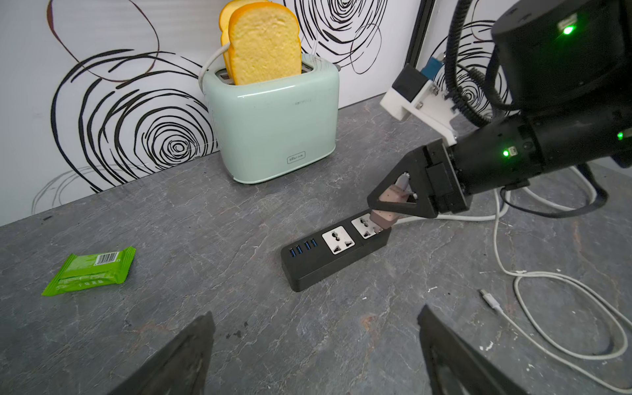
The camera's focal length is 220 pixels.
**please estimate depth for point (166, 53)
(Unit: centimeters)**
approximately 38.3 cm

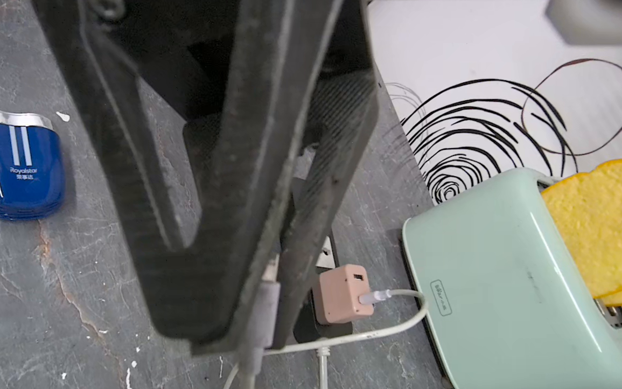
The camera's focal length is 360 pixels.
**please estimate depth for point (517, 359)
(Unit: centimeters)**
approximately 39.6 cm

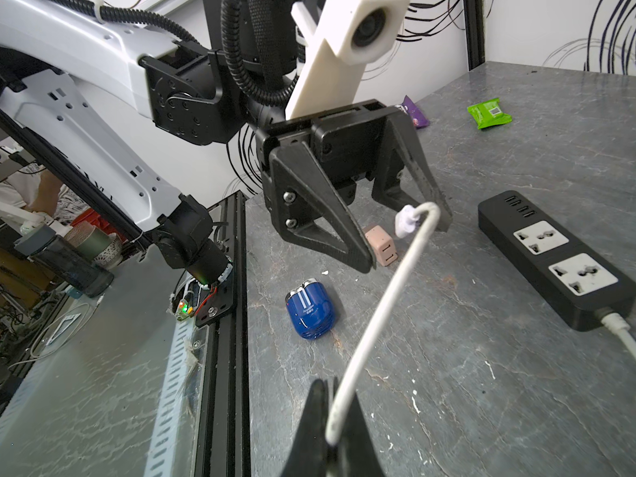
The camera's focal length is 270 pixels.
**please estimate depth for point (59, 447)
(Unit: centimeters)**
approximately 40.6 cm

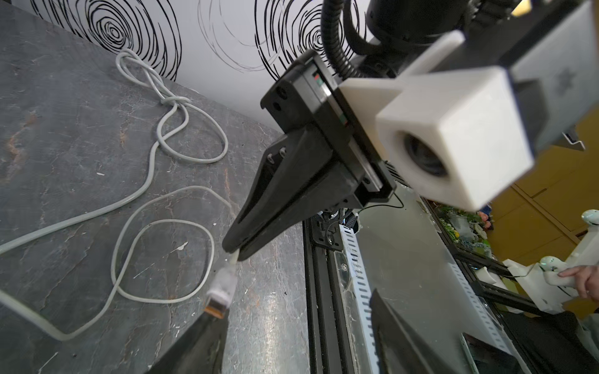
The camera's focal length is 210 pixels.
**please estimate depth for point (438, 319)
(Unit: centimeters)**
approximately 41.7 cm

